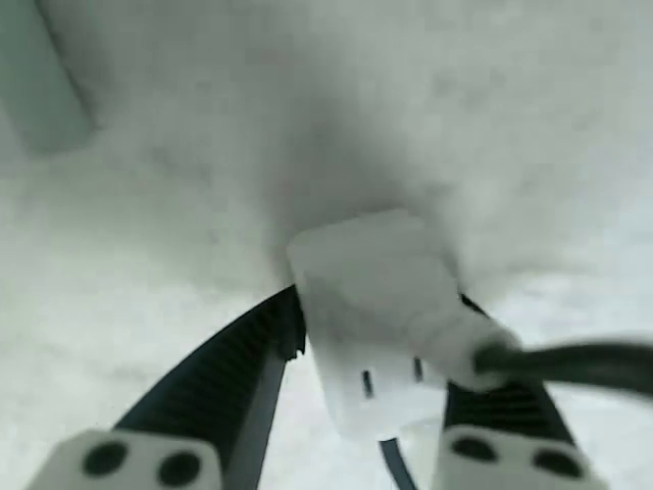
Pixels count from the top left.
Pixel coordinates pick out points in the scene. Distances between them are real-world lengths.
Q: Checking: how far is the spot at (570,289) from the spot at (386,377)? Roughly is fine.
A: Around 7 cm, point to point.
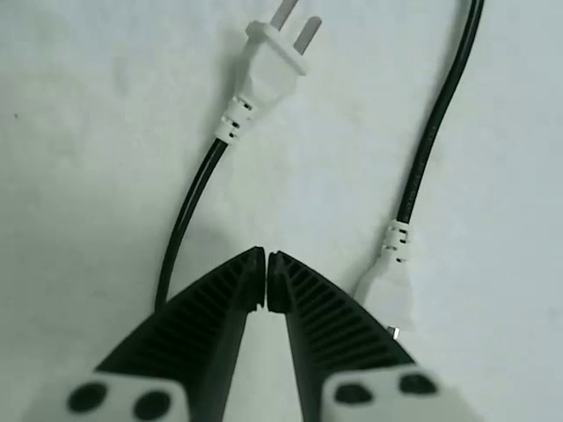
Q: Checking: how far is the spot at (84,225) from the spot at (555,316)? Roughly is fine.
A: Around 19 cm, point to point.
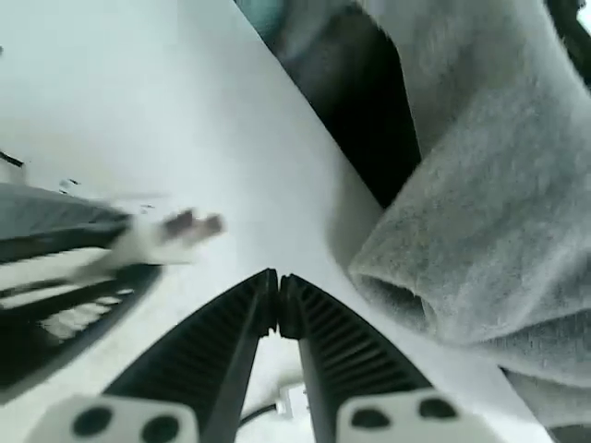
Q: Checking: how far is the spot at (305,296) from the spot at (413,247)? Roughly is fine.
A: Around 22 cm, point to point.
